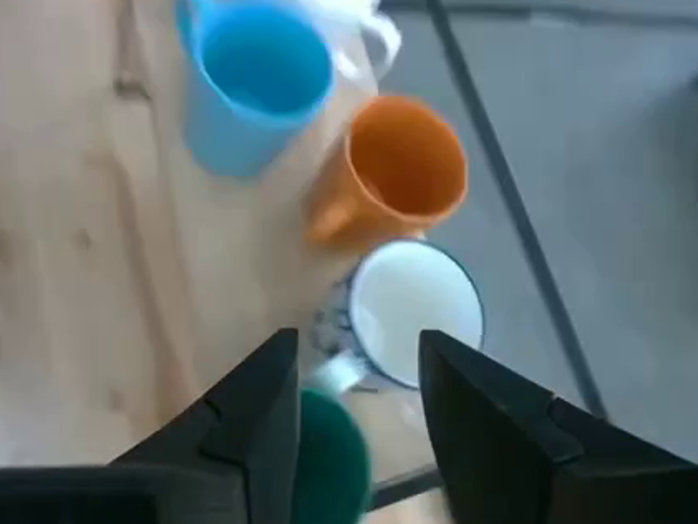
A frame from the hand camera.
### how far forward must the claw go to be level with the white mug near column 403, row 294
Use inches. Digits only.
7

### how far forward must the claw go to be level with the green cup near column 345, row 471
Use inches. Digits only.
5

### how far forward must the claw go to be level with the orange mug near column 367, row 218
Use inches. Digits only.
9

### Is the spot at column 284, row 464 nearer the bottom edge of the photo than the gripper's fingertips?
yes

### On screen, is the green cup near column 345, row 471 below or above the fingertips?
below

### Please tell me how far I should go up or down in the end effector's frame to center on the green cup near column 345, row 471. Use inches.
down by 5

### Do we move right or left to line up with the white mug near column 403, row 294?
right

